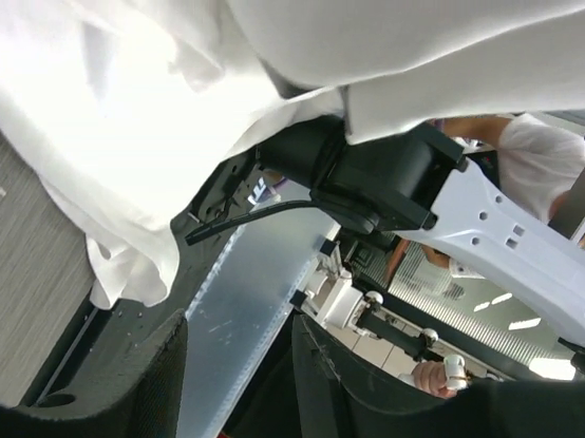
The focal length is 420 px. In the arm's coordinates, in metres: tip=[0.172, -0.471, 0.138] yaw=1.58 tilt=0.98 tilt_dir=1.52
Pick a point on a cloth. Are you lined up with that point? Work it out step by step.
Cloth: pixel (121, 99)
Spot straight below the gripper: (28, 180)
Gap right in the picture ≈ 0.058 m
Gap up in the picture ≈ 0.012 m
Picture right, in the arm's axes = (cos(yaw), sin(yaw)) = (cos(1.58), sin(1.58)) = (-0.009, 1.000)
Picture up, in the arm's axes = (-sin(yaw), cos(yaw)) = (-1.000, -0.009)
Move = gap right × picture right + gap up × picture up = 0.058 × (-0.009, 1.000) + 0.012 × (-1.000, -0.009) = (-0.013, 0.058) m
New position = tip + move = (0.172, -0.471) + (-0.013, 0.058) = (0.159, -0.413) m
Distance to move = √((-0.013)² + 0.058²) = 0.059 m
Lined up (within 0.02 m)? 0.059 ≥ 0.02, so no
